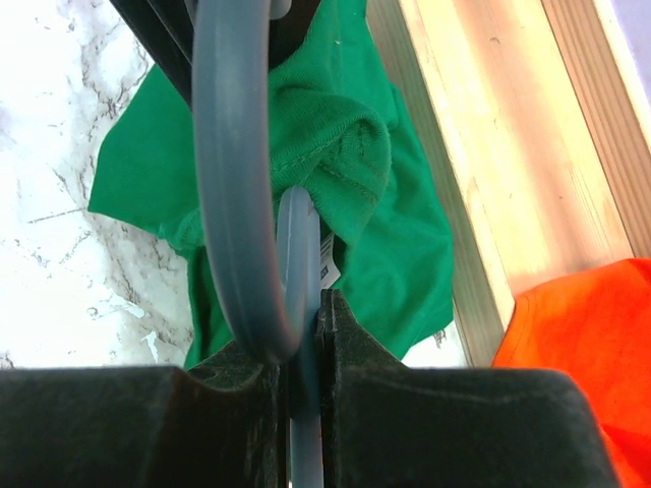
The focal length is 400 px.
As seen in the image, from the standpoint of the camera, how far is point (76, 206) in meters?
0.254

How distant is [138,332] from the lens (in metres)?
0.251

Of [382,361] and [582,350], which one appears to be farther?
[582,350]

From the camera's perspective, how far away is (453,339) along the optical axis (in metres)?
0.319

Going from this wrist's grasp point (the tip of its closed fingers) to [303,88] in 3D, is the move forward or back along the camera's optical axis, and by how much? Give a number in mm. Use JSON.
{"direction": "back", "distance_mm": 28}

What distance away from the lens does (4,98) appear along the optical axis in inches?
9.96

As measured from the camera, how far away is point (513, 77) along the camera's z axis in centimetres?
39.3

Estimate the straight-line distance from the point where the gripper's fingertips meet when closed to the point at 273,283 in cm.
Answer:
8.9

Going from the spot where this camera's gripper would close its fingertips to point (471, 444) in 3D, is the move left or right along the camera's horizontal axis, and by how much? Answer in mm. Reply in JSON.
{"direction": "right", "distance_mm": 18}

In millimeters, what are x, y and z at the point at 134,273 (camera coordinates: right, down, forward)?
(-124, 18, 257)

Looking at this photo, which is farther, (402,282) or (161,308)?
(402,282)

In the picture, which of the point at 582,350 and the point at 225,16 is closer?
the point at 225,16

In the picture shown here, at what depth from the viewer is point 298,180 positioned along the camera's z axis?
0.132 metres

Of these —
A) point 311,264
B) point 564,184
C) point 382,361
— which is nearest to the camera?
point 382,361

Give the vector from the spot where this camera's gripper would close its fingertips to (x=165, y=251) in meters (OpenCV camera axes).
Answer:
(-0.101, -0.014, 0.116)

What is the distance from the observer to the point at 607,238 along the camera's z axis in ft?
1.277

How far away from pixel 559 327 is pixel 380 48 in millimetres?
266

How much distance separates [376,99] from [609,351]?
0.276 meters

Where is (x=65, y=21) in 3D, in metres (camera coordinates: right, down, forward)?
(-0.181, -0.155, 0.274)

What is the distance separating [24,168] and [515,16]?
46.0cm

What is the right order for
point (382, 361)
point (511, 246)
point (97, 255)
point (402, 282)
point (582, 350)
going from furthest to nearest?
point (511, 246)
point (582, 350)
point (402, 282)
point (97, 255)
point (382, 361)

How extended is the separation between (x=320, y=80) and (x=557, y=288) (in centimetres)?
27.4

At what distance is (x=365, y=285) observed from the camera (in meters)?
0.290

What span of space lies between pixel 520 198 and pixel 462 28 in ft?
0.573

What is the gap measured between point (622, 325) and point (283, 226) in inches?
13.48

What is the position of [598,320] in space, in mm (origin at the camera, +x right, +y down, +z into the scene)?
(222, 61, 324)

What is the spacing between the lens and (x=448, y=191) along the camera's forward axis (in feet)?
0.981
